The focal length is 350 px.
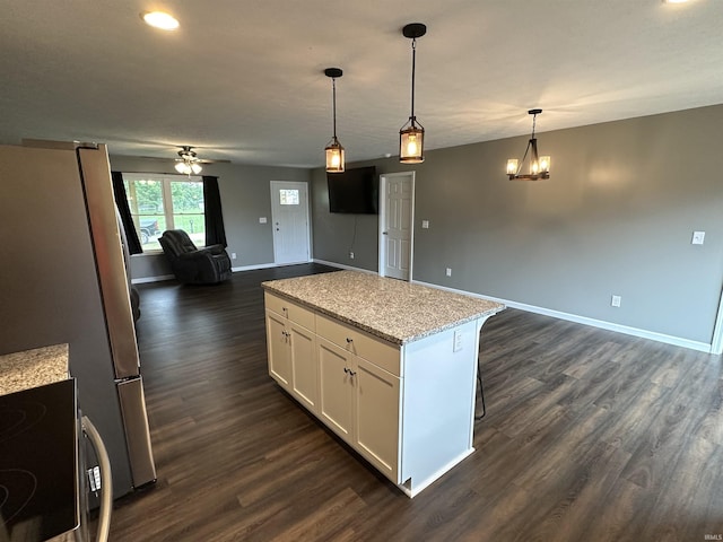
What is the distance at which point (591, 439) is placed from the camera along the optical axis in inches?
86.6

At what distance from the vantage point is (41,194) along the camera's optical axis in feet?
4.60

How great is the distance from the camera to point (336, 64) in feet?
7.25

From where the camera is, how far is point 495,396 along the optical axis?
106 inches

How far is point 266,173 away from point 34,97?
197 inches

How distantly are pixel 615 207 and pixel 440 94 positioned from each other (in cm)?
250

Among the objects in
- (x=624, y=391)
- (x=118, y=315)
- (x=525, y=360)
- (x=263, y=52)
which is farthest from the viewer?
(x=525, y=360)

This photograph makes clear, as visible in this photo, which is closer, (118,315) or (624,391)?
(118,315)

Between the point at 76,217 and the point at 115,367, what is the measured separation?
71 centimetres

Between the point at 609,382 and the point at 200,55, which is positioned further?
the point at 609,382

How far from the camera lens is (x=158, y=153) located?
574 cm

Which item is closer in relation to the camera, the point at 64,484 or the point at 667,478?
the point at 64,484

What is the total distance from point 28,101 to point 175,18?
7.26 feet

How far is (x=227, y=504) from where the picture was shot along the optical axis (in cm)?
174

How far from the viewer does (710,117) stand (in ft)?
10.4

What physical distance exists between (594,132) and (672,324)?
221 centimetres

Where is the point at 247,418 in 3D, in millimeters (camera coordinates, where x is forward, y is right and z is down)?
(2434, -797, 1035)

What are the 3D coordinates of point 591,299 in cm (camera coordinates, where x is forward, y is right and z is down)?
(411, 272, 34)

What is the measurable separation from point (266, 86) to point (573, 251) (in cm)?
382

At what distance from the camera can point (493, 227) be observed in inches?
195

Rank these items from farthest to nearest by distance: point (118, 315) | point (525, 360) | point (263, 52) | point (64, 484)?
1. point (525, 360)
2. point (263, 52)
3. point (118, 315)
4. point (64, 484)

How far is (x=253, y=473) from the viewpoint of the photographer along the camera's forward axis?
6.35ft

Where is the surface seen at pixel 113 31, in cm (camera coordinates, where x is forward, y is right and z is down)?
(175, -126, -122)
